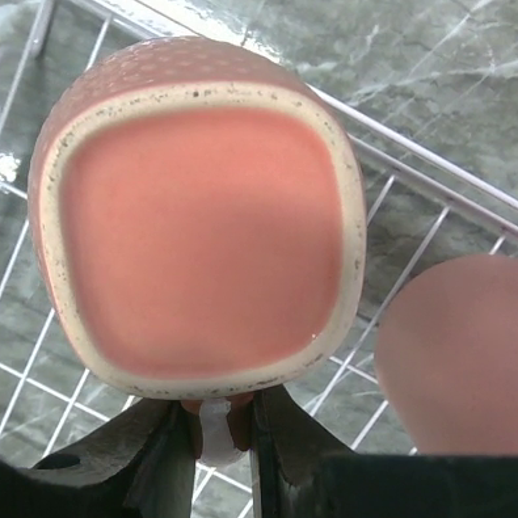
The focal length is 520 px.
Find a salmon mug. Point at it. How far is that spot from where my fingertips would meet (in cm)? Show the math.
Where the fingertips would meet: at (223, 368), depth ≈ 14.9 cm
Salmon mug: at (198, 215), depth ≈ 8.9 cm
Ahead = object depth − fingertip depth = 8.9 − 14.9 = -6.0 cm
Right of the fingertips ≈ -0.2 cm
Down from the fingertips ≈ -3.4 cm
Distance = √(ahead² + right² + down²) = √((-6.0)² + (-0.2)² + (-3.4)²) = 6.9 cm
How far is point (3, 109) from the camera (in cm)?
26.5
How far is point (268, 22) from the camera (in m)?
0.241
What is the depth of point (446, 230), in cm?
26.0
